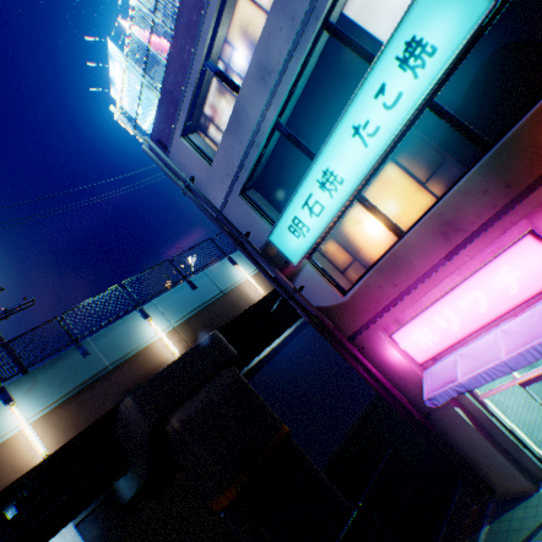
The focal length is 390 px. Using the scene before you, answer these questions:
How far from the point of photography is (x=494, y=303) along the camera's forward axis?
921 centimetres

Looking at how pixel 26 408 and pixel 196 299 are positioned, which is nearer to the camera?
pixel 26 408

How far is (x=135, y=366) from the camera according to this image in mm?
13790

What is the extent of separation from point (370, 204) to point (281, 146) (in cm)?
319

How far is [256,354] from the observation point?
20.9 metres

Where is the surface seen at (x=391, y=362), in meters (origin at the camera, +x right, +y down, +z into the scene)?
(3.46, 2.62, 11.71)

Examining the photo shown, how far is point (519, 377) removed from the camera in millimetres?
10027

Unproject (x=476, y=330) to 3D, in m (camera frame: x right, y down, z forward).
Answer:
(4.88, 1.40, 9.77)

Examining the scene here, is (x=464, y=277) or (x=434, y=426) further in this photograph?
(x=434, y=426)

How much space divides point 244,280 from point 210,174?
6305 millimetres

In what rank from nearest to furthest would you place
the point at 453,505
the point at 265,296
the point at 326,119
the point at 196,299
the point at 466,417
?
the point at 326,119 < the point at 466,417 < the point at 453,505 < the point at 196,299 < the point at 265,296

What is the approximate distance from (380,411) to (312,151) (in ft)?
81.7

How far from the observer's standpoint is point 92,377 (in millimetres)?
12972

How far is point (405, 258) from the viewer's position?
9984 mm

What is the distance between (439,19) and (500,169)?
3.07m

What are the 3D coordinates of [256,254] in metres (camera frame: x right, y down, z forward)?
(-0.49, -0.55, 12.75)

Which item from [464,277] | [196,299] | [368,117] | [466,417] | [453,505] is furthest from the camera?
[196,299]

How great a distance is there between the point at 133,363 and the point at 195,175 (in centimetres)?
701

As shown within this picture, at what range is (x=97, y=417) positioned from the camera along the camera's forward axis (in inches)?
487

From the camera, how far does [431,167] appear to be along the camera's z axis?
365 inches

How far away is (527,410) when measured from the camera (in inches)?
458

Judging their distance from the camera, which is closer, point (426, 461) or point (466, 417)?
point (466, 417)

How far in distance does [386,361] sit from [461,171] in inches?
225
